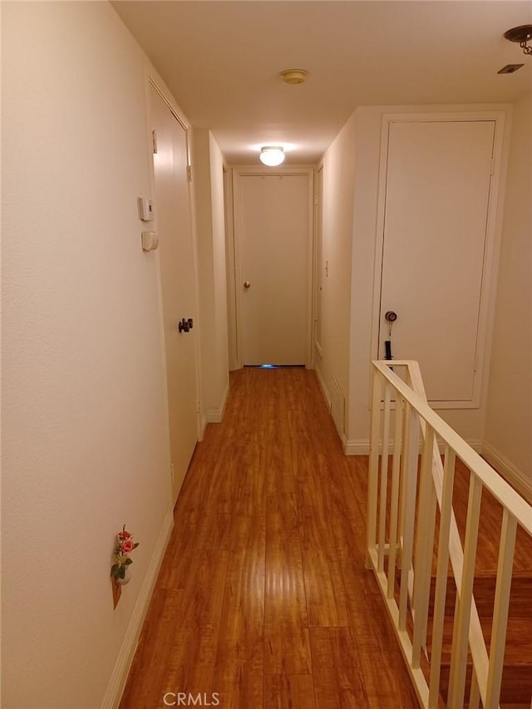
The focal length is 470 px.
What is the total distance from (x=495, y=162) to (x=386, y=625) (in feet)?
8.70

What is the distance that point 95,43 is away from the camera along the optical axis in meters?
1.40

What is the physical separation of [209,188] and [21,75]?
261cm

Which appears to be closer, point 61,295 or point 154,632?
point 61,295

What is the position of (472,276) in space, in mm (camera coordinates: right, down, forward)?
(1341, -507, 3031)

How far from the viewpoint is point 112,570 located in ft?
4.88

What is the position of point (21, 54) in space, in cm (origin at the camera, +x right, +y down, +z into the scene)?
(-51, -62, 97)

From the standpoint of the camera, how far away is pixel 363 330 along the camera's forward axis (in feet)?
10.2

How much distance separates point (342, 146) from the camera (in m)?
3.31

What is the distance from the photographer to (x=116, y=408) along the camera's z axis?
156cm

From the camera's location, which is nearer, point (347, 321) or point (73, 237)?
point (73, 237)

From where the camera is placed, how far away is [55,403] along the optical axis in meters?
1.10

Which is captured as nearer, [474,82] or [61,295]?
[61,295]

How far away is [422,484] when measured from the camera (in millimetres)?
1404

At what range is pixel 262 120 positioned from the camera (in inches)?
120

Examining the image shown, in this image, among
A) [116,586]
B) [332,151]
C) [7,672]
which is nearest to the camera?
[7,672]

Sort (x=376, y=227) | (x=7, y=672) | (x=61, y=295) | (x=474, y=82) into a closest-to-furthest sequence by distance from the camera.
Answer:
(x=7, y=672)
(x=61, y=295)
(x=474, y=82)
(x=376, y=227)

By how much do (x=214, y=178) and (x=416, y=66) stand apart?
188 cm

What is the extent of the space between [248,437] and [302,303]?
223 centimetres

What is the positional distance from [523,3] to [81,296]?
176 centimetres

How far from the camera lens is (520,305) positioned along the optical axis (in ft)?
9.03

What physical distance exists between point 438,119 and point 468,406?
1.86m

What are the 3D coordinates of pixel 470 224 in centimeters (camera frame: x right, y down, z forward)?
(130, -82, 296)
